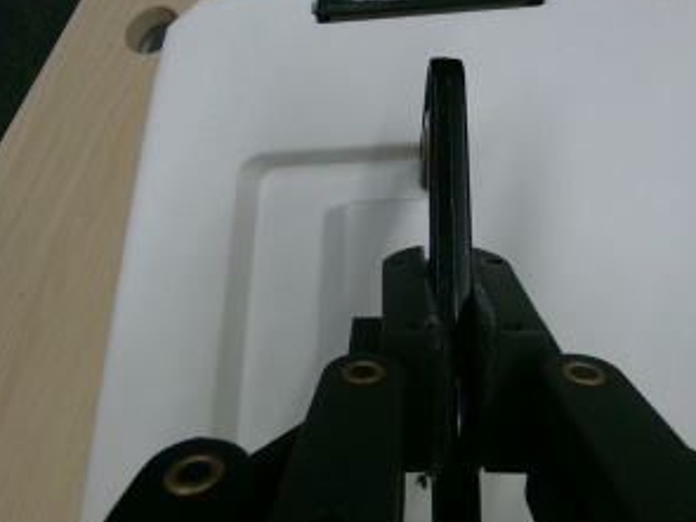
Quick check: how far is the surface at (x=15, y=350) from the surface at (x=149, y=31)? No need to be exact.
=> 12 in.
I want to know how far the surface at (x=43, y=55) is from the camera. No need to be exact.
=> 60 in.
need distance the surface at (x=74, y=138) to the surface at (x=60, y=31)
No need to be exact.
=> 54 in.
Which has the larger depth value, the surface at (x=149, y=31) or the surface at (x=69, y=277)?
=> The surface at (x=149, y=31).
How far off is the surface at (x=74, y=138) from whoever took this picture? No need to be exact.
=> 17 in.
